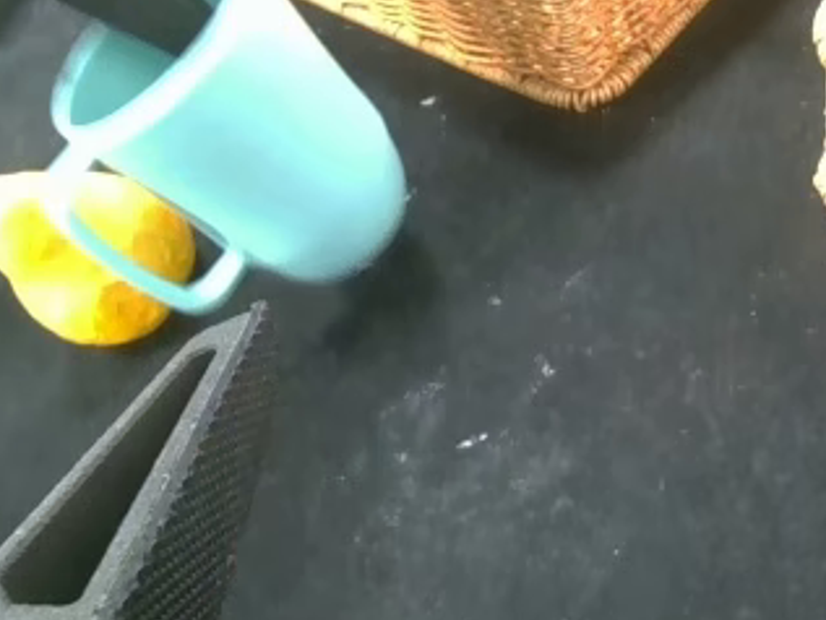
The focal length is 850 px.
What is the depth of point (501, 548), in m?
0.273
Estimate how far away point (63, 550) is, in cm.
8.9
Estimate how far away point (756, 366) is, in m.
0.277
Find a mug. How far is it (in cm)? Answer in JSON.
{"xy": [235, 126], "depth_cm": 25.6}
